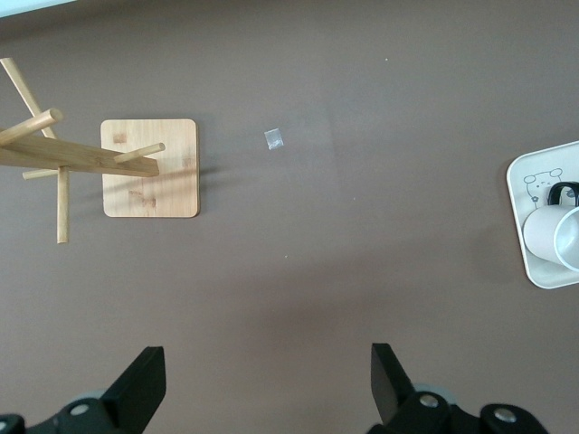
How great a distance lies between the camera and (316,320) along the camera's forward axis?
0.59m

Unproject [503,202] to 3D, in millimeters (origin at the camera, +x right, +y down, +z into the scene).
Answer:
(337, -30, 556)

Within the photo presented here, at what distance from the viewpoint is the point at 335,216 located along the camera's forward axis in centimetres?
57.3

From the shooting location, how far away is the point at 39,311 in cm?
61.7

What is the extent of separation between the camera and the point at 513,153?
0.55 meters

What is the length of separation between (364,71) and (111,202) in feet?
1.52

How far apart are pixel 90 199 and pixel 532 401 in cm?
81.9

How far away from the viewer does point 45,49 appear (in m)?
0.58

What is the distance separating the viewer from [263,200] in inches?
22.73

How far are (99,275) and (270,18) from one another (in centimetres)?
51.7

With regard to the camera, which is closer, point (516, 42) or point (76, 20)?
point (516, 42)

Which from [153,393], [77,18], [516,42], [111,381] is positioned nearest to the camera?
[153,393]

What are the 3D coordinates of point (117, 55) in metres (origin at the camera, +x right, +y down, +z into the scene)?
(-0.288, -0.271, 0.571)

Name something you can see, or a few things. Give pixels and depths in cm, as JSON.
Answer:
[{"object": "cup", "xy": [553, 238], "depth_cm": 50.4}]

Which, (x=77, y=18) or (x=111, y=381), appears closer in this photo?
(x=77, y=18)

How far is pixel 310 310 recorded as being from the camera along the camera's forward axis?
0.59m

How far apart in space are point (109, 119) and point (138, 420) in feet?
1.86

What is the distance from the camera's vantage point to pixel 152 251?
59.6cm
